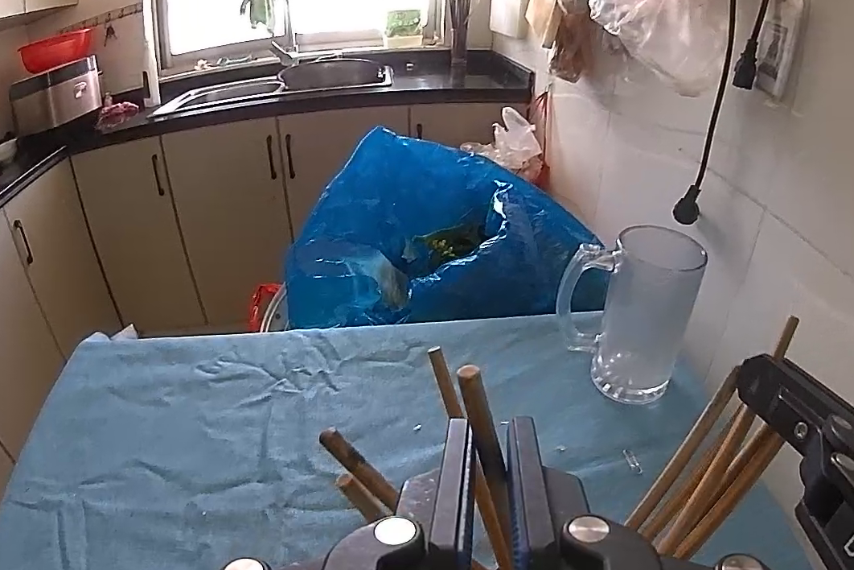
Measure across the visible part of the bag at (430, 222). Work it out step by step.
Real span: about 39.6 cm
Endpoints: (302, 230), (571, 215)
Apparent span = sqrt((571 - 302)^2 + (230 - 215)^2) = 269 px
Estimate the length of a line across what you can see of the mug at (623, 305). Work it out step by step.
Real span: about 16.0 cm
Endpoints: (597, 387), (649, 225)
Apparent span = sqrt((649 - 597)^2 + (387 - 225)^2) = 170 px
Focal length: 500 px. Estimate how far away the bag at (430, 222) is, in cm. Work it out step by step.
Distance = focal length * real span / apparent span = 500 * 39.6 / 269 = 73.6 cm
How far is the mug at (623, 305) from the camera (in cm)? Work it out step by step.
Distance = focal length * real span / apparent span = 500 * 16.0 / 170 = 47.1 cm
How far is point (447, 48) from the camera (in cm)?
164.2
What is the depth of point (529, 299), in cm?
62.8
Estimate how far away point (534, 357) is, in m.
0.498
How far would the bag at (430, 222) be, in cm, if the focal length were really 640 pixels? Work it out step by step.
Distance = focal length * real span / apparent span = 640 * 39.6 / 269 = 94.2 cm
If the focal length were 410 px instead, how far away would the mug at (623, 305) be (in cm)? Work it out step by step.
Distance = focal length * real span / apparent span = 410 * 16.0 / 170 = 38.6 cm
